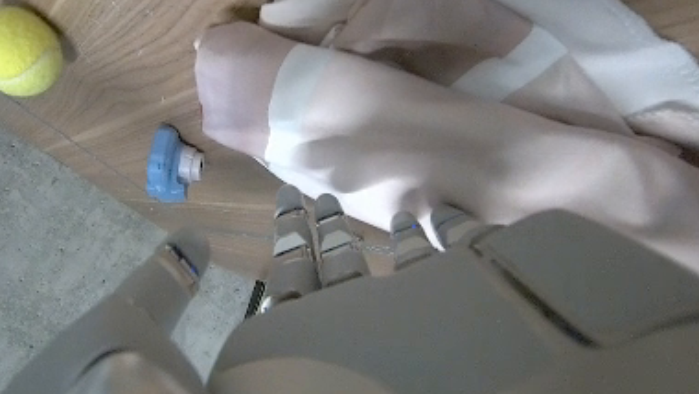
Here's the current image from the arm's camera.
Roughly how far is the surface at (70, 273) from the cloth located at (510, 146) in the actual scene, in m?
I get 1.236 metres.
Distance from the surface at (637, 127) to the surface at (199, 2), in m?
Roughly 0.237 metres.
the depth at the cloth located at (510, 146), in m?
Roughly 0.168 metres from the viewpoint.
distance camera the surface at (199, 2)
In m, please.
It's roughly 0.243 metres from the lens.
Find which of the surface at (11, 0) and the surface at (70, 273) lies farther from the camera.
It would be the surface at (70, 273).
Nearer to camera: the surface at (4, 308), or the surface at (637, 127)?
The surface at (637, 127) is closer.
what is the distance from camera to the surface at (217, 186) minus the distance to the surface at (435, 41)
In m, please.
About 0.404 metres further away.
Distance, the surface at (217, 186) to the surface at (435, 41), in m?
~0.468 metres
